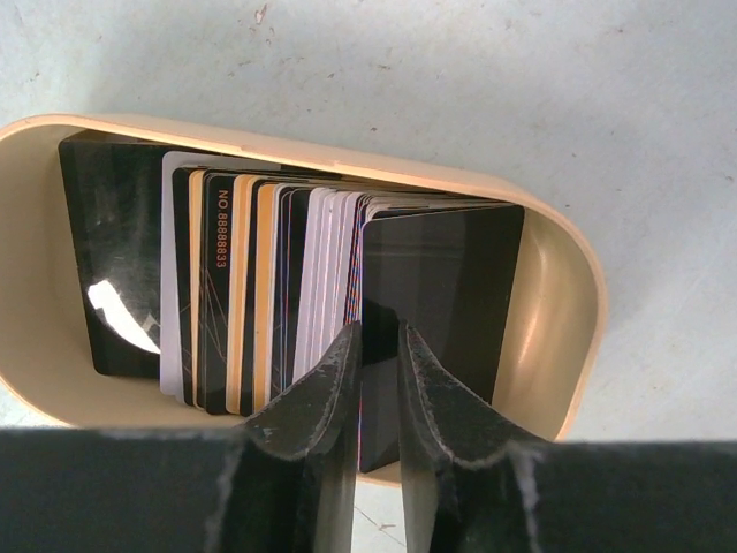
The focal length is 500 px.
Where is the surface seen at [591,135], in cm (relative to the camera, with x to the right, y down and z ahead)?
(7.4, -4.7, 16.1)

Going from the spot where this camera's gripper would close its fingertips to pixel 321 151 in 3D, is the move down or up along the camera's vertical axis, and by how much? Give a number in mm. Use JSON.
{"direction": "up", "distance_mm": 55}

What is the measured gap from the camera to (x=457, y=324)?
156 mm

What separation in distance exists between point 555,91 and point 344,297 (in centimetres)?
9.5

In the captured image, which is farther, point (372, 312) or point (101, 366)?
point (101, 366)

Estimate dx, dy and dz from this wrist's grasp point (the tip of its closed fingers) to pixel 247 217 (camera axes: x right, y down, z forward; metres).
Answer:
(-0.040, -0.035, 0.002)

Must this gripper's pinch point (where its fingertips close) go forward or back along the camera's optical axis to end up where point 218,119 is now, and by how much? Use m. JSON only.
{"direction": "forward", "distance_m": 0.021}

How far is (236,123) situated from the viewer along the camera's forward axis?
0.557 feet

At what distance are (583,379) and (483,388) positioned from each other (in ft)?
0.124

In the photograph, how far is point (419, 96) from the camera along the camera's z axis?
0.162 meters

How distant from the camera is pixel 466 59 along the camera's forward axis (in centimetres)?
15.7

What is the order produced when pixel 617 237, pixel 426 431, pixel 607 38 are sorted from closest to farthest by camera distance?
pixel 426 431 < pixel 607 38 < pixel 617 237

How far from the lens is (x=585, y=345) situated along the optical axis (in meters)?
0.143

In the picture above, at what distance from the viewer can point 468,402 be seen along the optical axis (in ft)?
0.290

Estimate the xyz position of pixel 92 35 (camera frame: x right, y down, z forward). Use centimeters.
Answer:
(-9.1, -7.9, 16.5)

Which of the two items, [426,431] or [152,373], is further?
[152,373]

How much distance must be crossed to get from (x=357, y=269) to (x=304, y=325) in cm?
2.8

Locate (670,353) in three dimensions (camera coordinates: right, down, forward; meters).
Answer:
(0.115, 0.029, 0.185)

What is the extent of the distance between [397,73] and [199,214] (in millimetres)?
77

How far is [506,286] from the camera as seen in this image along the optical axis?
0.157m

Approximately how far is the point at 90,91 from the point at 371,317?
0.125m

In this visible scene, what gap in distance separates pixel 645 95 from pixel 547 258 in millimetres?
60

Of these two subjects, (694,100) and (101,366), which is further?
(101,366)

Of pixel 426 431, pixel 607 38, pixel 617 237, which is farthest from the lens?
pixel 617 237

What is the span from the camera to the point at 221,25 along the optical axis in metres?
0.160

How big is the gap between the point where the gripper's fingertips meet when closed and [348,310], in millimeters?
13

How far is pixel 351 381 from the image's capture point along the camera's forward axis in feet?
0.324
